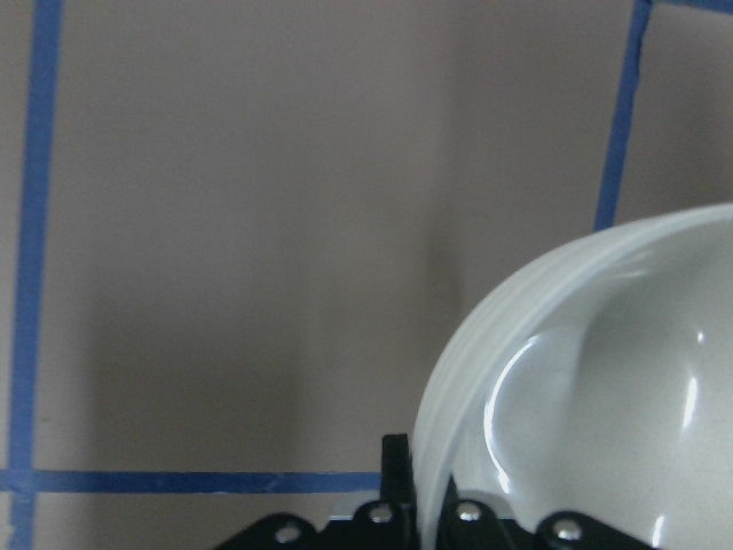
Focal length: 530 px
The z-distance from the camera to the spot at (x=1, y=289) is 21.2 cm.
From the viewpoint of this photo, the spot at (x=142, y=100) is 21.1 cm away.
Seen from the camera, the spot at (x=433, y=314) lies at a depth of 24.4 cm.
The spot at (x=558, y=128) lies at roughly 24.2 cm from the camera.
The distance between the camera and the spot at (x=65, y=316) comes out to 21.7 cm.
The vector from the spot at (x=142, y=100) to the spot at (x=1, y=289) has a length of 9.4 cm.
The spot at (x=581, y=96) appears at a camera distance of 24.2 cm.
